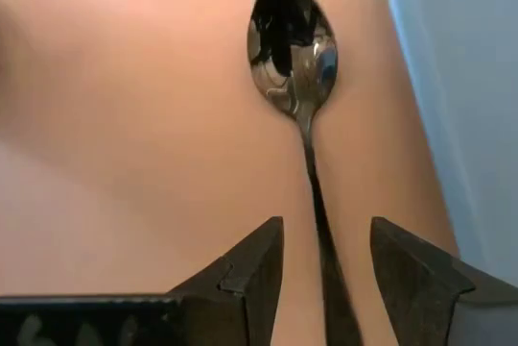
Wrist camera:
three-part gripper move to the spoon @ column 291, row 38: Left 1.5 cm; up 6.8 cm; forward 8.6 cm
